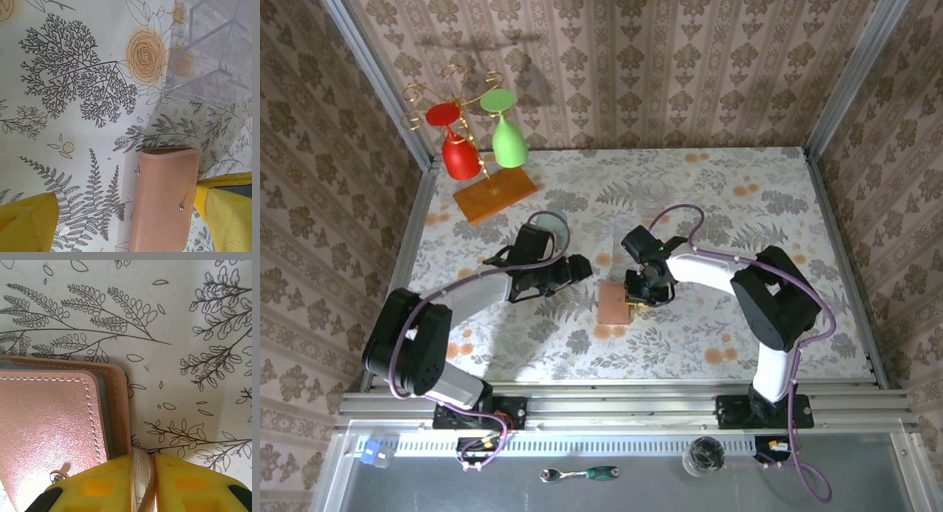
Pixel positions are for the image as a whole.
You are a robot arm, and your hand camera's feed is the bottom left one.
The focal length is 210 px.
The end effector points straight at the card holder at (41, 423) after shifting 1.6 inches left and 0.9 inches up.
